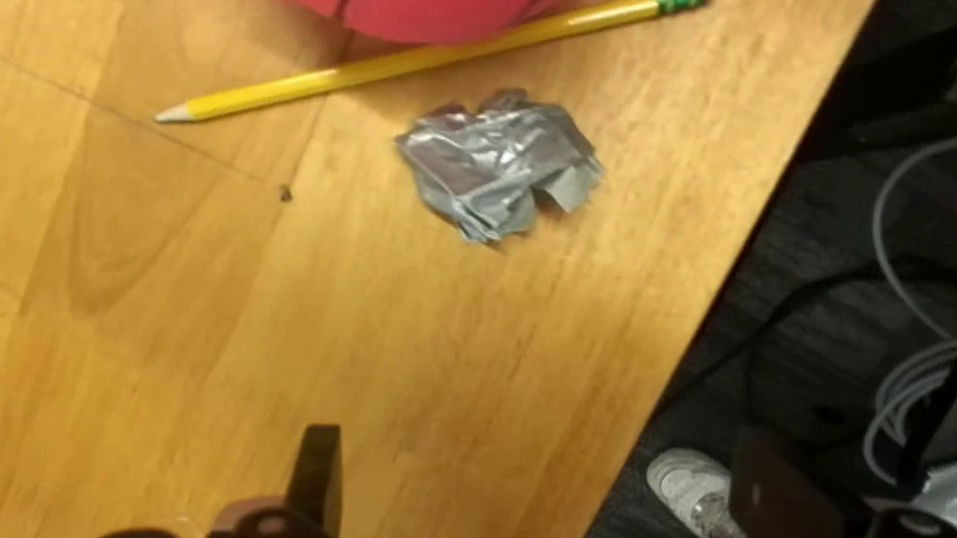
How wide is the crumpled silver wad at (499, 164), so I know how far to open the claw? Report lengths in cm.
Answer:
5.3 centimeters
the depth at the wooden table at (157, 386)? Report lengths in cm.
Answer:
27.2 centimeters
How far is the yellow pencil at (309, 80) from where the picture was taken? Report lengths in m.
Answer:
0.245 meters
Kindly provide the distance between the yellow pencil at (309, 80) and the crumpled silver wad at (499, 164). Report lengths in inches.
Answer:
2.8 inches
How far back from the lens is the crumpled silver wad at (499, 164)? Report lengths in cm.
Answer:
22.4 centimeters
